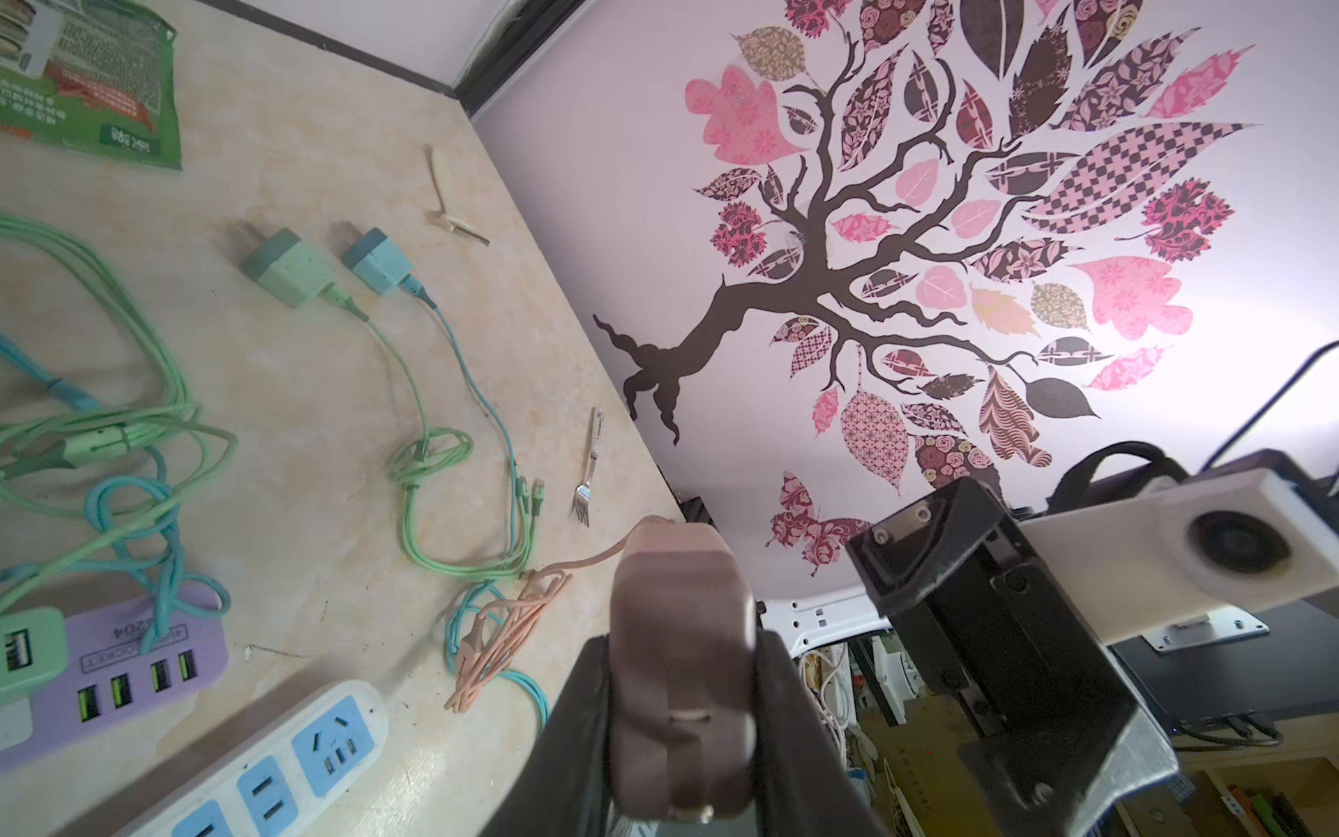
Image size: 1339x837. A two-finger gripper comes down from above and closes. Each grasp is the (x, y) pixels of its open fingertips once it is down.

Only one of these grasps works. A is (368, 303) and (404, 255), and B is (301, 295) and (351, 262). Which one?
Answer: A

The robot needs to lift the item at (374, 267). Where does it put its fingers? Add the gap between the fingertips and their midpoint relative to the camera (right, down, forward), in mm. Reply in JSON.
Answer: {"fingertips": [[341, 224], [400, 310]], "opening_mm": 86, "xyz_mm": [-289, -115, 441]}

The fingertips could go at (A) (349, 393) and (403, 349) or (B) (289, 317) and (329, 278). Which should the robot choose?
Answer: B

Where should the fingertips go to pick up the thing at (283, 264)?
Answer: [[277, 322], [345, 283]]

